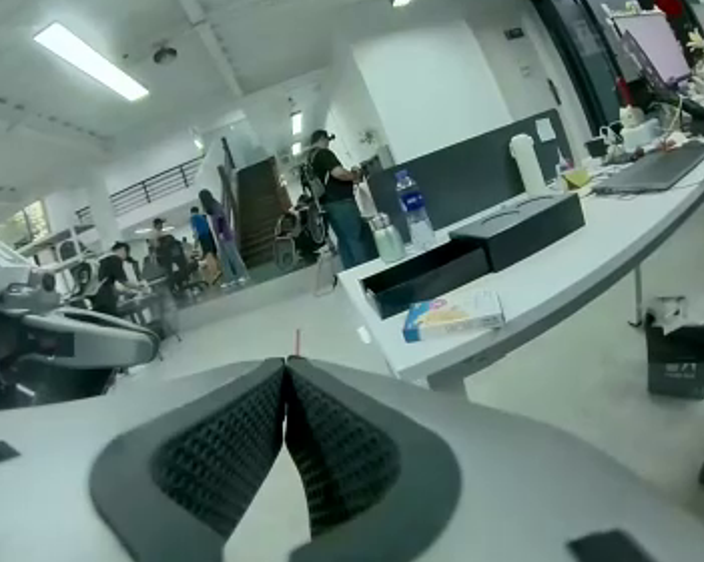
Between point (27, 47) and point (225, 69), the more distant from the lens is point (225, 69).
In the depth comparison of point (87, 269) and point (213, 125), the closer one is point (87, 269).
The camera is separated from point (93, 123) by 7.5 ft.
